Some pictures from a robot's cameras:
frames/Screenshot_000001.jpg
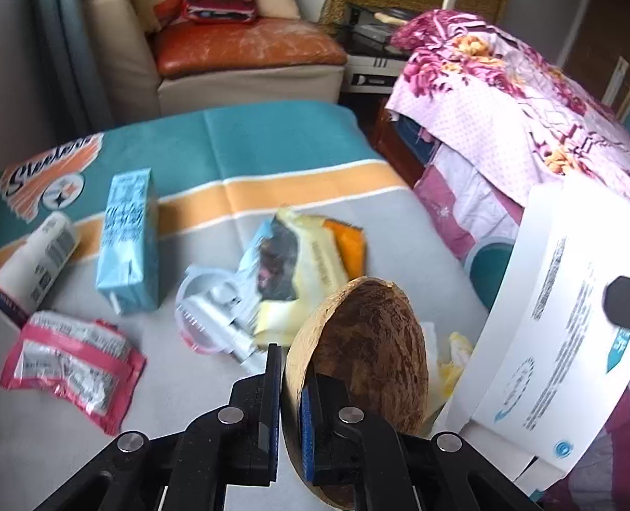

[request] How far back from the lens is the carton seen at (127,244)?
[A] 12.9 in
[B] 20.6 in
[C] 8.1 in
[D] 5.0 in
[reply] [C] 8.1 in
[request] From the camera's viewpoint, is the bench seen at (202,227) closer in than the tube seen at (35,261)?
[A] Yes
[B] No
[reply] [B] No
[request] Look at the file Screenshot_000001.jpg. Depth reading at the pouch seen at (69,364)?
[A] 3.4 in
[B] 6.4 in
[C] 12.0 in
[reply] [B] 6.4 in
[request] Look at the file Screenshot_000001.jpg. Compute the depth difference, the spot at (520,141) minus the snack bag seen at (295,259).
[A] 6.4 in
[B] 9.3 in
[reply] [B] 9.3 in
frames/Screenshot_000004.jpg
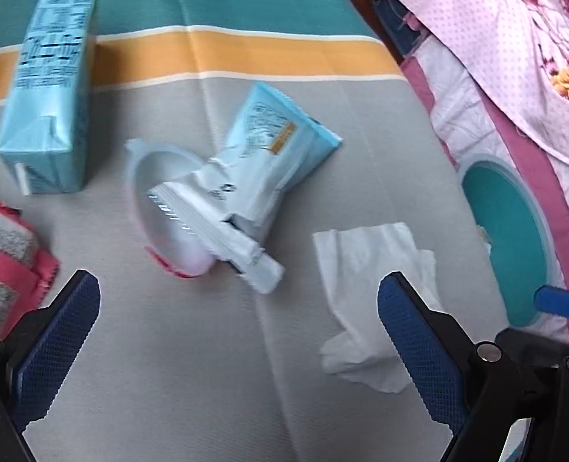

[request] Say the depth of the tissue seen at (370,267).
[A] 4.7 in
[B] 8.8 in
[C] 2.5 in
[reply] [B] 8.8 in
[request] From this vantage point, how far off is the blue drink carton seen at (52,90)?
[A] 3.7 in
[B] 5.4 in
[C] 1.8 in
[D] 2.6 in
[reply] [B] 5.4 in
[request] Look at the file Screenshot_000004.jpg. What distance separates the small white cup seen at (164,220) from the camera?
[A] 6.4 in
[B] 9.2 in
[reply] [A] 6.4 in
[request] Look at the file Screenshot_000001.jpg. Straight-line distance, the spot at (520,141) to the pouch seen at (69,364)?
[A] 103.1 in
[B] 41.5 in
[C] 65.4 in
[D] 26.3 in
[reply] [D] 26.3 in
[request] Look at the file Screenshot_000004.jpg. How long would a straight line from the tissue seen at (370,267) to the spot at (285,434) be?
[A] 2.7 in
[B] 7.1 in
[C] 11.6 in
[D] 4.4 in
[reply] [D] 4.4 in
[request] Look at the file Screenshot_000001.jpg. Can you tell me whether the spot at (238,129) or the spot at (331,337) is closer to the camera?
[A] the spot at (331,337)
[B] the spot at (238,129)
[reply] [A] the spot at (331,337)
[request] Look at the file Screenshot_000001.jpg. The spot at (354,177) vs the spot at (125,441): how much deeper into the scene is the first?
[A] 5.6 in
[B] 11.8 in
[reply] [B] 11.8 in
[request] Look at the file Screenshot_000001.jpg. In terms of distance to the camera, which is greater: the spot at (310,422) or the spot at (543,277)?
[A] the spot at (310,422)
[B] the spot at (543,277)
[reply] [B] the spot at (543,277)
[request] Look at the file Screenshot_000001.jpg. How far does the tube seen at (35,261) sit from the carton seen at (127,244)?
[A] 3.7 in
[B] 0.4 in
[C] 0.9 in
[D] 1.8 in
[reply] [A] 3.7 in
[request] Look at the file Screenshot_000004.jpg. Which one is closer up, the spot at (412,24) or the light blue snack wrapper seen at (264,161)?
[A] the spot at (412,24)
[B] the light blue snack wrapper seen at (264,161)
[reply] [B] the light blue snack wrapper seen at (264,161)
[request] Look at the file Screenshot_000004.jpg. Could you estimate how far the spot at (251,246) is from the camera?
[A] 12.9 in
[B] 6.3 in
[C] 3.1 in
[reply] [B] 6.3 in
